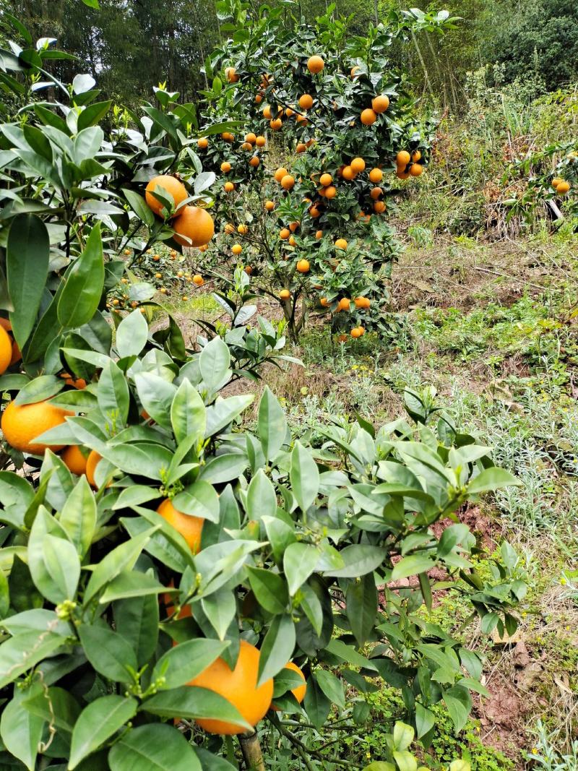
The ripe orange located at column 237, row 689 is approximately 7.3 centimetres in width.
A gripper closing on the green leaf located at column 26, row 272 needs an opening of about 3.9 centimetres.
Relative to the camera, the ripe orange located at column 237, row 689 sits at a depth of 42.8 centimetres.
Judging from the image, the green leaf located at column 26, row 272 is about 13.1 centimetres long.
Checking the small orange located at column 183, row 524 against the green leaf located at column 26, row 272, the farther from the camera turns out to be the green leaf.
